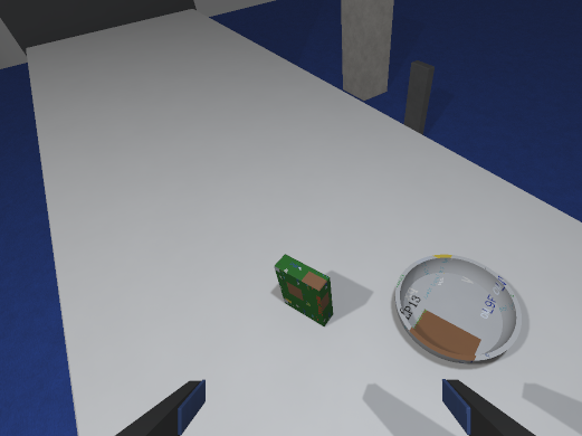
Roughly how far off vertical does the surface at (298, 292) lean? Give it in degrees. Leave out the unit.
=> 0
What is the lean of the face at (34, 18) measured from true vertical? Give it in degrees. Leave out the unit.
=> 0
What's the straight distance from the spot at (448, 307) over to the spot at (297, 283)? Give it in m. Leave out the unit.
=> 0.146
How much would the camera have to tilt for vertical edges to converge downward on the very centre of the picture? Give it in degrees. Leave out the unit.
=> 46
